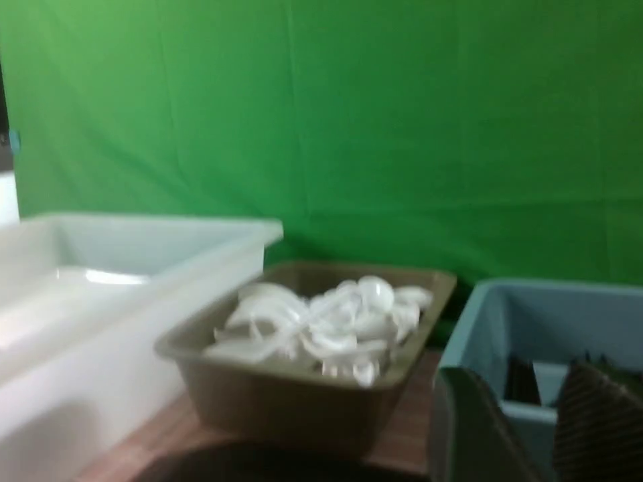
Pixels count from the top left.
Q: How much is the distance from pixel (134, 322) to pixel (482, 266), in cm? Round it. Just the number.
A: 39
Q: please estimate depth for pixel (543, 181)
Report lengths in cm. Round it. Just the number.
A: 65
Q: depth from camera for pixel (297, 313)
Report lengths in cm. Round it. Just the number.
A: 59
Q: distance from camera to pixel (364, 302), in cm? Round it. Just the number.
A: 64
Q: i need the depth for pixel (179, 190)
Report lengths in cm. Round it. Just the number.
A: 85
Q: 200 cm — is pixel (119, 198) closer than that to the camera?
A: Yes
